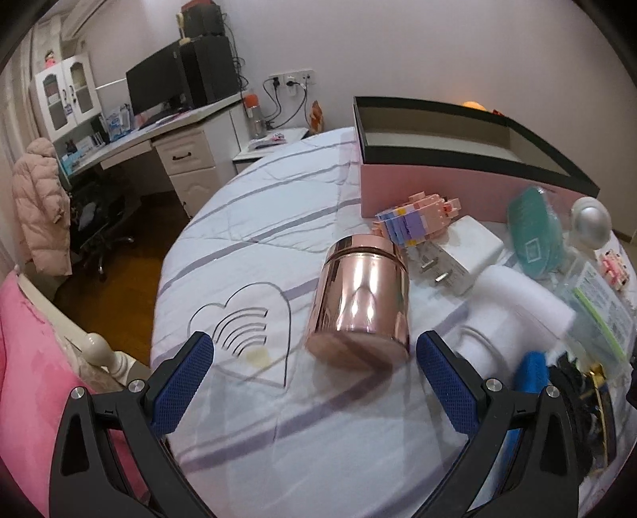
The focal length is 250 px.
the shiny rose-gold metal canister actual length	6.6 cm
